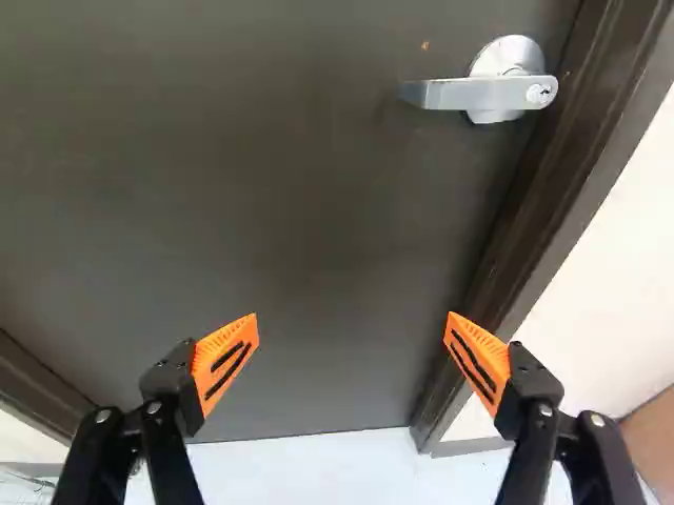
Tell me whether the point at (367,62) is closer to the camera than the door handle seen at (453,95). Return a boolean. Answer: False
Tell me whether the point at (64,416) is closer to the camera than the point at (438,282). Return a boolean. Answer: False
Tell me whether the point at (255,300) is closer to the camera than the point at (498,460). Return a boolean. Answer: True
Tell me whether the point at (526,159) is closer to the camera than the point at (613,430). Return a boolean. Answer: False
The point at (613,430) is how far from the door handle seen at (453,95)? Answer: approx 249 mm
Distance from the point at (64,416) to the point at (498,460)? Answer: They're about 1169 mm apart.
